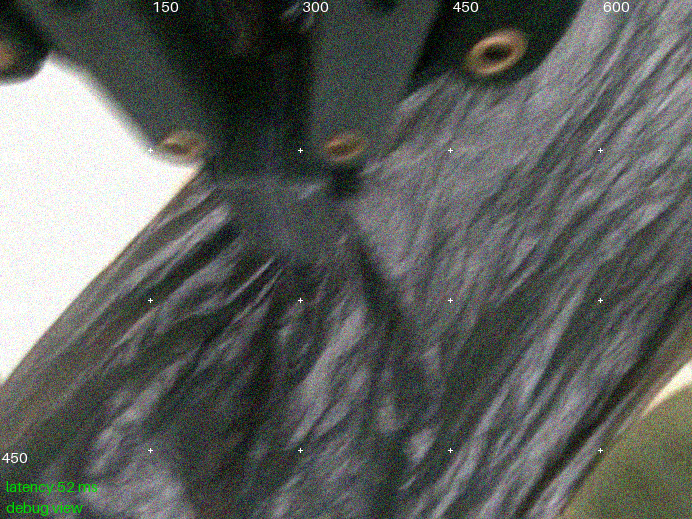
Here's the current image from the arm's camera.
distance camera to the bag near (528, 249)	13.5 cm.
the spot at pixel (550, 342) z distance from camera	15.1 cm.
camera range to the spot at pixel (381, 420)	15.6 cm.
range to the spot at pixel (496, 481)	17.0 cm.
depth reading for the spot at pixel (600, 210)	13.2 cm.
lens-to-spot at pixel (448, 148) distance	11.4 cm.
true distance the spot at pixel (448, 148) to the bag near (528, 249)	4.2 cm.
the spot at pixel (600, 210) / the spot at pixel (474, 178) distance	4.1 cm.
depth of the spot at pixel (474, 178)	12.1 cm.
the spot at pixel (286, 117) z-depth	7.9 cm.
